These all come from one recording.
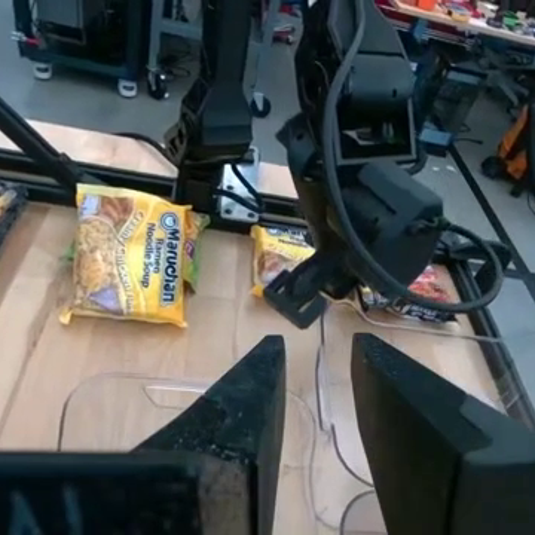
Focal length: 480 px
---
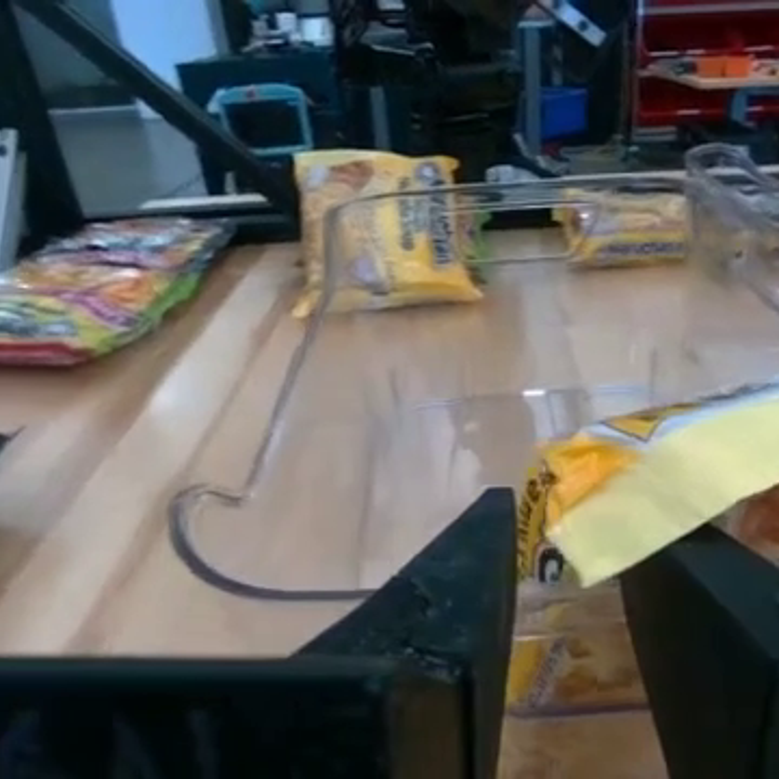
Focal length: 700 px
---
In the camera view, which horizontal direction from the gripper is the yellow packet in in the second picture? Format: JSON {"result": "right"}
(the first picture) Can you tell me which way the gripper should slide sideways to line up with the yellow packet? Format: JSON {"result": "left"}
